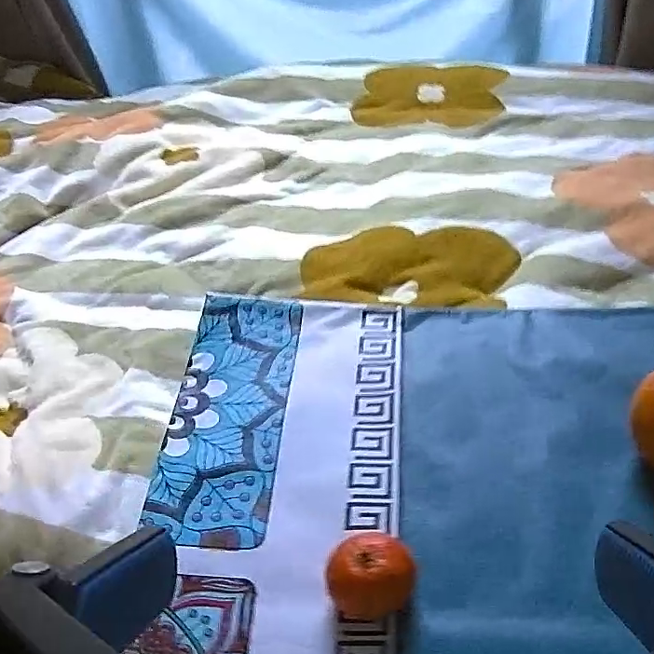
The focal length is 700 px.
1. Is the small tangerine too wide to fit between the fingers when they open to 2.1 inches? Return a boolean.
false
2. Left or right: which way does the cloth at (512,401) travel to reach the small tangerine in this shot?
left
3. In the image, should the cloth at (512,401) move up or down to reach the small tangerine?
down
